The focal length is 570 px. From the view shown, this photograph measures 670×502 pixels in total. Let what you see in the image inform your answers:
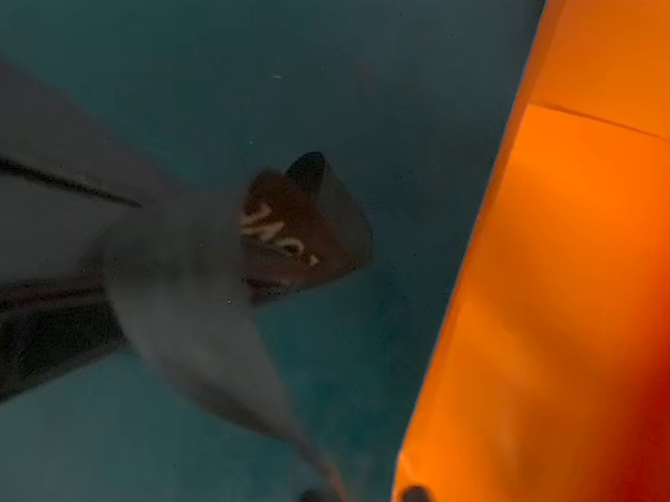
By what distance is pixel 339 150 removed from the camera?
29.0cm

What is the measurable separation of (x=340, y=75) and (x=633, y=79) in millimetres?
176

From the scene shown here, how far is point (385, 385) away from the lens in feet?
0.796

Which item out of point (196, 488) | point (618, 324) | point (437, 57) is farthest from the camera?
point (437, 57)

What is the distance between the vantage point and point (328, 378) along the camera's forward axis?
0.249 meters

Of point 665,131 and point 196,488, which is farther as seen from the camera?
point 196,488

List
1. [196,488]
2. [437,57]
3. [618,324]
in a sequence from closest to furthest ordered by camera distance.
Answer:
[618,324]
[196,488]
[437,57]

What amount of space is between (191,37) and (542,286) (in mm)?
269

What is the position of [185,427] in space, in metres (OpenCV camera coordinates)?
(-0.064, 0.070, 0.255)

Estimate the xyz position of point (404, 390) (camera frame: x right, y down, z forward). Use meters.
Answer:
(0.029, 0.053, 0.240)

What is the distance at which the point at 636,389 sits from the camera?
0.152m

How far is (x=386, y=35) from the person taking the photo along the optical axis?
0.311 metres

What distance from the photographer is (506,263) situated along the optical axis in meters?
0.164

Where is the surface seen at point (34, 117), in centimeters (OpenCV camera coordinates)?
(-4.8, -2.0, 9.1)

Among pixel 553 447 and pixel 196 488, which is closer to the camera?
pixel 553 447

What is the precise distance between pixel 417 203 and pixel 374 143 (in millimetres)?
39

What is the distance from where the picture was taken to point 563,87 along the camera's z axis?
0.539 ft

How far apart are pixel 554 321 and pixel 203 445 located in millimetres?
159

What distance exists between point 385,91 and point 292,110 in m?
0.051

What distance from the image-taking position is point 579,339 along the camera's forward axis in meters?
0.154

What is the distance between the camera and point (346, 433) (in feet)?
0.785

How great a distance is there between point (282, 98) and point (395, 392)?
0.524ft

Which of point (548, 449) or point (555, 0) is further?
point (555, 0)
